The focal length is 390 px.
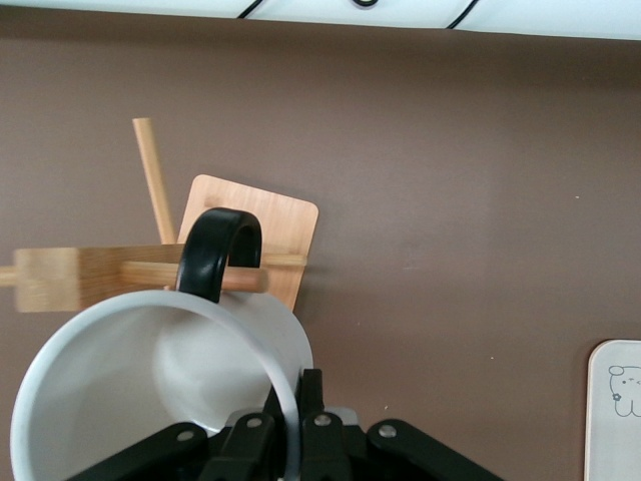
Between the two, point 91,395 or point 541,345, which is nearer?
point 91,395

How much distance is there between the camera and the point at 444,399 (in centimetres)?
48.4

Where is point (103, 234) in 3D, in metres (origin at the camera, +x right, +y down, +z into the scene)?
(-0.281, -0.013, 0.492)

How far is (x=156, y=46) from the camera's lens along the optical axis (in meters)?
0.486

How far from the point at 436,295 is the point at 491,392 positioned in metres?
0.141

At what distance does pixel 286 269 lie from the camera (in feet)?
1.562

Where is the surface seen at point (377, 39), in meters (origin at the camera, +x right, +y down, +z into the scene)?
(0.066, -0.255, 0.480)

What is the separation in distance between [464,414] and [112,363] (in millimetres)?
450

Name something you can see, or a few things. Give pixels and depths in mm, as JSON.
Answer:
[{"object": "cup", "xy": [151, 386], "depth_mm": 176}, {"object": "black loop handle", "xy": [218, 252], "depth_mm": 134}]

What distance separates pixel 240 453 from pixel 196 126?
459 mm

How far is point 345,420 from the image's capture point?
134 mm

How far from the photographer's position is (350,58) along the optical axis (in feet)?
1.578

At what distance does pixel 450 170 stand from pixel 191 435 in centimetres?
44.3

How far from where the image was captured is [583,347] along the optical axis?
0.479 metres

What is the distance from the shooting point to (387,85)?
480 mm

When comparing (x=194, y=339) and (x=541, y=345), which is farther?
(x=541, y=345)

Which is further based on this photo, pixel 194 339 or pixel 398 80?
pixel 398 80

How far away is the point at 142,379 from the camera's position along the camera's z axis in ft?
0.565
